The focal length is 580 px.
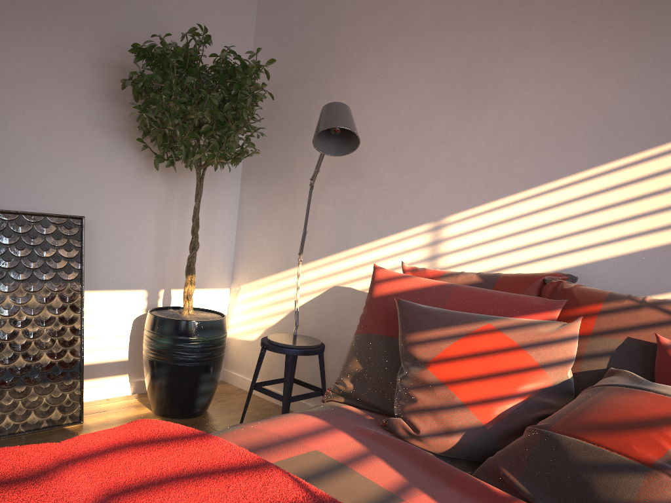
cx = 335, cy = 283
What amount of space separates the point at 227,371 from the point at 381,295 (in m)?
1.89

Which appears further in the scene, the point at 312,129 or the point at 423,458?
the point at 312,129

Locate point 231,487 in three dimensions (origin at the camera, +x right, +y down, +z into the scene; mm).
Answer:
(-198, 389, 1106)

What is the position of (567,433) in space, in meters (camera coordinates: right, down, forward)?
(0.55, 0.35, 1.36)

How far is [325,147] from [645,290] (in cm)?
136

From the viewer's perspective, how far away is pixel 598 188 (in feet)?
7.41

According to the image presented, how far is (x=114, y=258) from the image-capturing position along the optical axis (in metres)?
3.17

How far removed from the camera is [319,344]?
2.96m

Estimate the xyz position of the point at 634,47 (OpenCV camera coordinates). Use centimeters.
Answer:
(112, -88, 217)

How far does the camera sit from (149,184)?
128 inches

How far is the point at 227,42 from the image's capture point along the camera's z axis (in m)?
3.49

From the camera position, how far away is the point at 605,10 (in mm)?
2236

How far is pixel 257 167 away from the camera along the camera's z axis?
11.8ft

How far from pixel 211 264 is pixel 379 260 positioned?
121cm

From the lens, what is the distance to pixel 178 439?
132 centimetres

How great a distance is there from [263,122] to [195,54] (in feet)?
2.57

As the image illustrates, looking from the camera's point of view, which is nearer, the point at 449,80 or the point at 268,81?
the point at 449,80

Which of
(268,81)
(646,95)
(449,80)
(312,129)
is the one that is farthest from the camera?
(268,81)

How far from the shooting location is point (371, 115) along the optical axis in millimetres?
3004

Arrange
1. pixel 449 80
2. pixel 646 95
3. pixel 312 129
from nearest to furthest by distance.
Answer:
pixel 646 95
pixel 449 80
pixel 312 129

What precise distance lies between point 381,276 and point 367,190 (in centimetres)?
87

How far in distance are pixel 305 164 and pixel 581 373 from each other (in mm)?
2012
